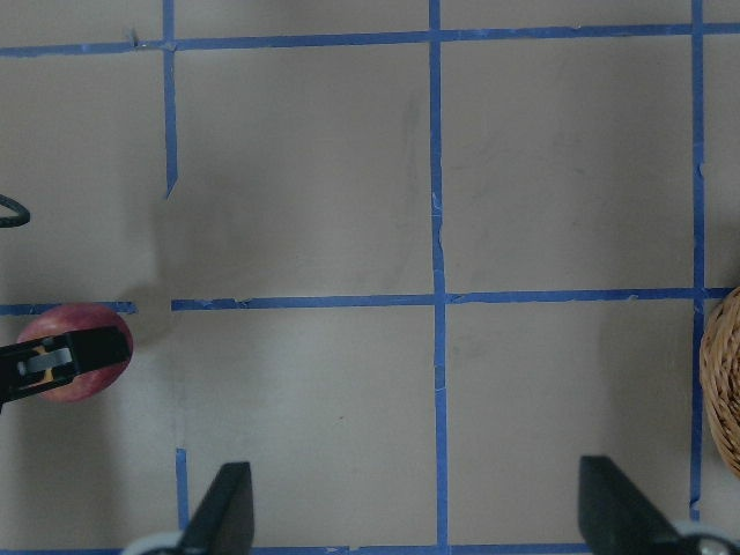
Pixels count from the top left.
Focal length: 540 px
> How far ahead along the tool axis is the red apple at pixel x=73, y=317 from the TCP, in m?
About 0.279 m
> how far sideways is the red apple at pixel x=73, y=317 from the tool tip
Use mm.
257 mm to the left
